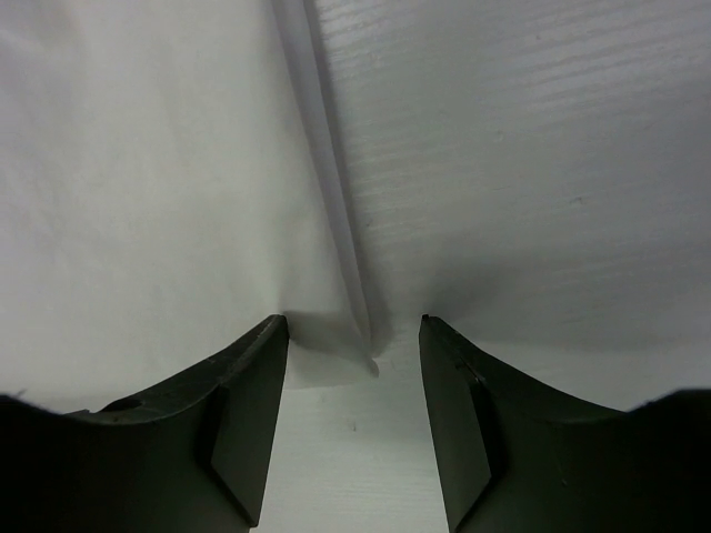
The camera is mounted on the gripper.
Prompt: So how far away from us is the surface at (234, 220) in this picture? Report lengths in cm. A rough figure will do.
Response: 15 centimetres

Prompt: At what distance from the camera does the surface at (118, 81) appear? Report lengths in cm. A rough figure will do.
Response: 14 centimetres

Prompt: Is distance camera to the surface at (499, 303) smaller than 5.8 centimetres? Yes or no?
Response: no

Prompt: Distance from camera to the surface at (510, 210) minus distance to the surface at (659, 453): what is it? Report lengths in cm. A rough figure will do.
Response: 9 centimetres

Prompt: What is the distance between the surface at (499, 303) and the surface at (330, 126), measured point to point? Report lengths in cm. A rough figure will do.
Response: 8 centimetres

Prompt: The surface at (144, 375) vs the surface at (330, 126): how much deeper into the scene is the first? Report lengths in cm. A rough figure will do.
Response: 5 centimetres

